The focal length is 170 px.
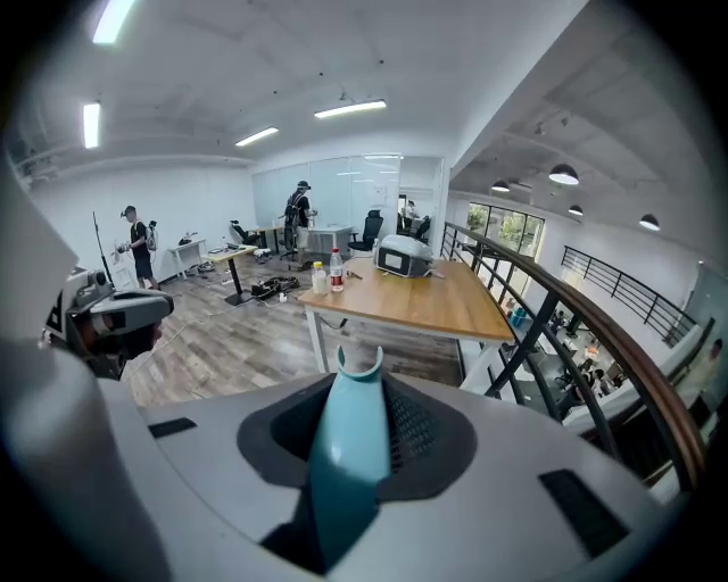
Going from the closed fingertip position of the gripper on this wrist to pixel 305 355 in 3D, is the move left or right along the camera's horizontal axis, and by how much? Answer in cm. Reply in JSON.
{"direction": "left", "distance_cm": 52.3}

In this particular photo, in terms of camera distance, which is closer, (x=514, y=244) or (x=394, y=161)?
(x=394, y=161)

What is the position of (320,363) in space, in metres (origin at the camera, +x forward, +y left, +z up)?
(1.085, 0.292, -0.499)

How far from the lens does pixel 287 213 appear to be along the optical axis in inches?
108.20

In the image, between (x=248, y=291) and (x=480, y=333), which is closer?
(x=480, y=333)

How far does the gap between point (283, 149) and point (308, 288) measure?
13.798ft

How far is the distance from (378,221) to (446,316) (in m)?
3.15

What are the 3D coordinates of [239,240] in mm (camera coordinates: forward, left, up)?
(4619, 3900, 1529)

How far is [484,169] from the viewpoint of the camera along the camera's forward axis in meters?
4.33

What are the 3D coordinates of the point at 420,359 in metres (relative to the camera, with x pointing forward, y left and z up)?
(1.433, -0.506, -0.634)

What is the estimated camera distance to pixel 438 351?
150.2cm

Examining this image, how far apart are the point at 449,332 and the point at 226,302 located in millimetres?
2862

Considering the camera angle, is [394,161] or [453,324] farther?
[394,161]

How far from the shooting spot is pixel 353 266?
1.28 metres

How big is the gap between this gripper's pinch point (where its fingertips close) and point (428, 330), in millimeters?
667

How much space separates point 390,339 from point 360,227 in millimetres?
3083

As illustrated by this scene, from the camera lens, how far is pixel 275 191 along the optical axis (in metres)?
4.30

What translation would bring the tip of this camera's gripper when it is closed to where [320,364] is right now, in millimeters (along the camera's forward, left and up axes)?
(982, 286, -456)

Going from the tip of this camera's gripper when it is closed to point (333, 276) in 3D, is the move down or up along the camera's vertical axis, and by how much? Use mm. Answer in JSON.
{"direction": "up", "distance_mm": 117}

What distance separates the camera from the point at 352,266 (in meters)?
1.27

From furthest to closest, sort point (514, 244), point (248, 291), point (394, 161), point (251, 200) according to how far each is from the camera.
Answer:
point (514, 244)
point (251, 200)
point (394, 161)
point (248, 291)

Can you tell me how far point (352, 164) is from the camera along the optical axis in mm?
3507

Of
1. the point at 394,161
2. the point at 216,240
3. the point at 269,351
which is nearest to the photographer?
the point at 269,351

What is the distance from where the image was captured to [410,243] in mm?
1030

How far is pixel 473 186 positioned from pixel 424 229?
2688mm

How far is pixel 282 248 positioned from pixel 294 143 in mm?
2989

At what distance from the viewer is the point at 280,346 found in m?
1.54
